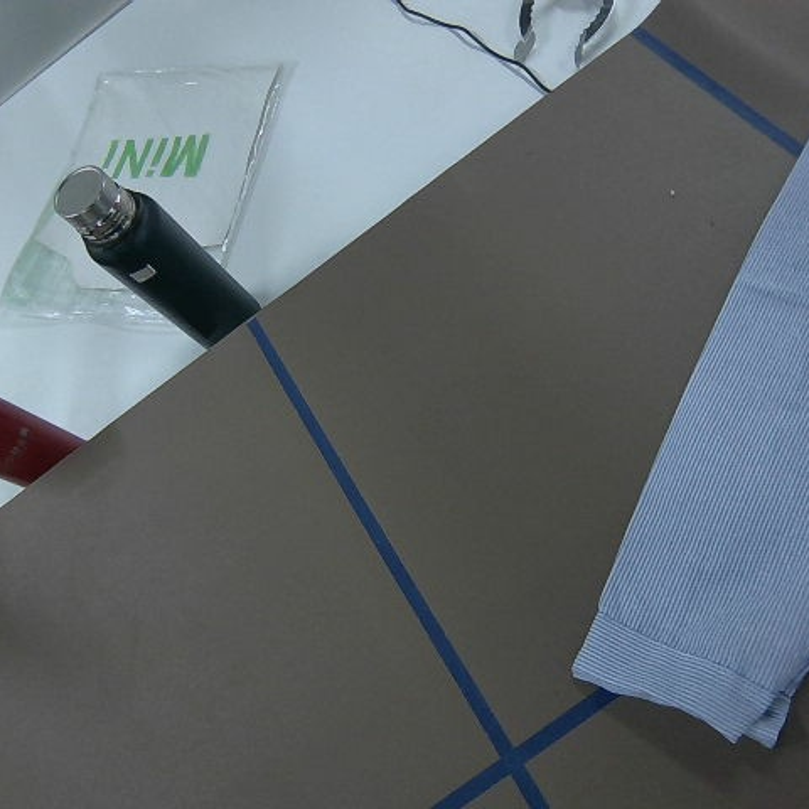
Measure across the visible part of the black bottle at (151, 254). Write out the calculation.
Real size: about 6.6 cm
Edge pixels: (124, 283), (178, 226)
Size in the image = sqrt((178 - 124)^2 + (283 - 226)^2) = 79 px
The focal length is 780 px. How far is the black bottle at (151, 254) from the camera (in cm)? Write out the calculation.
Depth = focal length * real size / size in the image = 780 * 6.6 / 79 = 65.2 cm
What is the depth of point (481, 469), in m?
0.54
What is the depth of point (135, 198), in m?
0.63
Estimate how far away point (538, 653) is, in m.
0.49
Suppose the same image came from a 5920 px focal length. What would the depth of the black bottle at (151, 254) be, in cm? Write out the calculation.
Depth = focal length * real size / size in the image = 5920 * 6.6 / 79 = 494.6 cm
